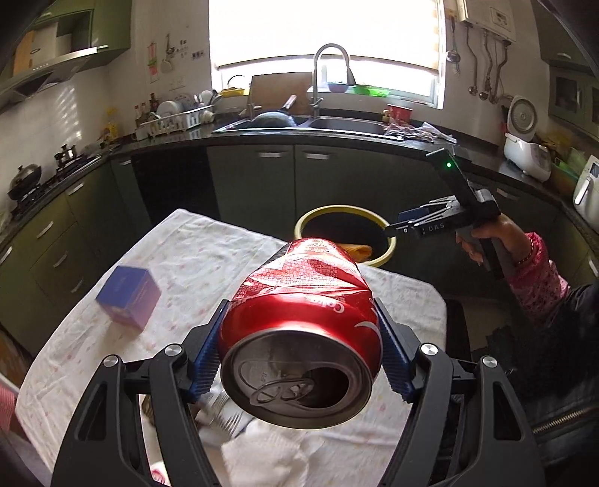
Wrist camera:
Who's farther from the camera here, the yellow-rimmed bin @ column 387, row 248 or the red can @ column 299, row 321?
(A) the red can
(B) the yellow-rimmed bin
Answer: B
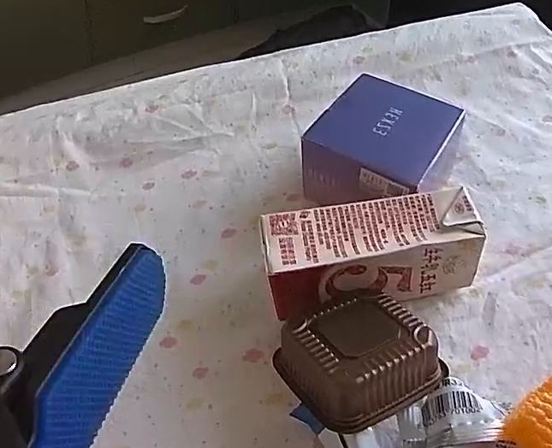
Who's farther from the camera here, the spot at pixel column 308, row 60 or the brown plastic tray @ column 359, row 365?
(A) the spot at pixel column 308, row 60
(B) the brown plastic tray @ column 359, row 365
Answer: A
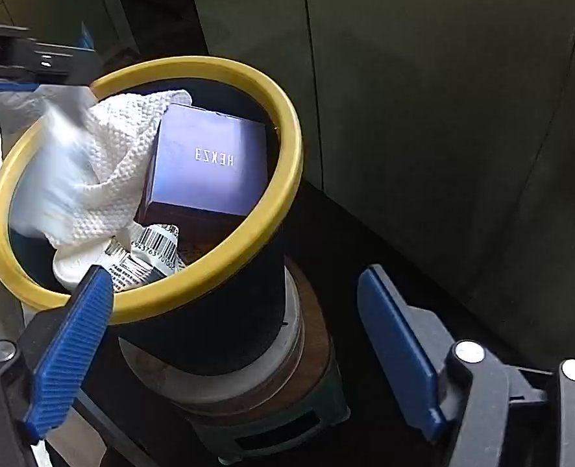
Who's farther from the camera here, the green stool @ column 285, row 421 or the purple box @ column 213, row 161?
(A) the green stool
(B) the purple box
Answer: A
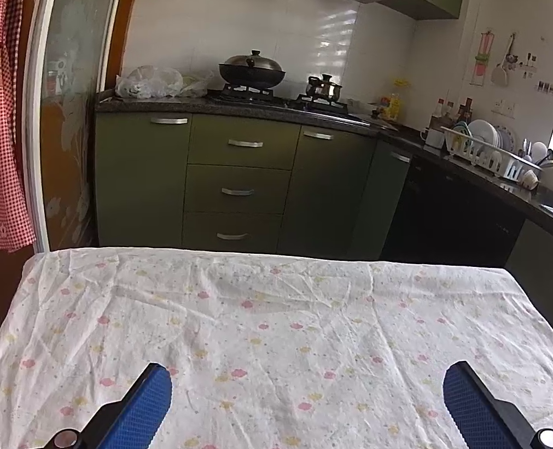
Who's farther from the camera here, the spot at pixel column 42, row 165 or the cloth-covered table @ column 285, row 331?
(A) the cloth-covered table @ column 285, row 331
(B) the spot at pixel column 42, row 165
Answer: B
